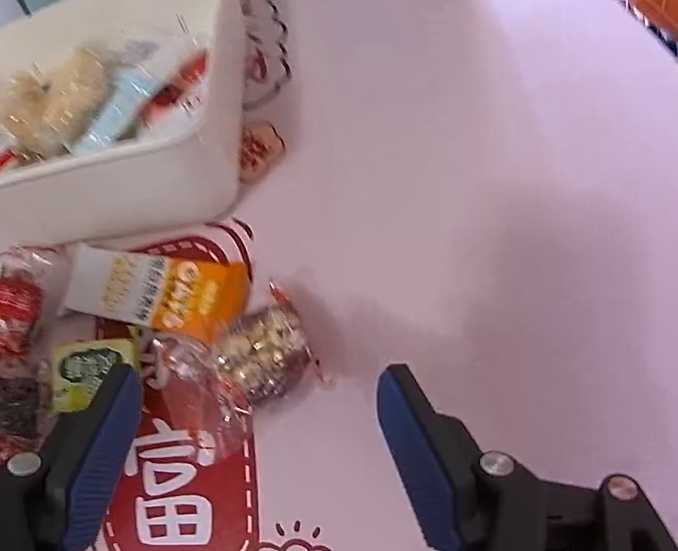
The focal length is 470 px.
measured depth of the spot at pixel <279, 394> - 215 mm
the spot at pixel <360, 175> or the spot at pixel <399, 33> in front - The spot at pixel <360, 175>
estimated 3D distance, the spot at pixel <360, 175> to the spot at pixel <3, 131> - 389 mm
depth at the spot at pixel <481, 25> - 361 mm
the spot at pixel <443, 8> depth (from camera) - 378 mm
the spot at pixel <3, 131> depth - 382 mm
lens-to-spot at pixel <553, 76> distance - 323 mm
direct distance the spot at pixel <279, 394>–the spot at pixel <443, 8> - 370 mm
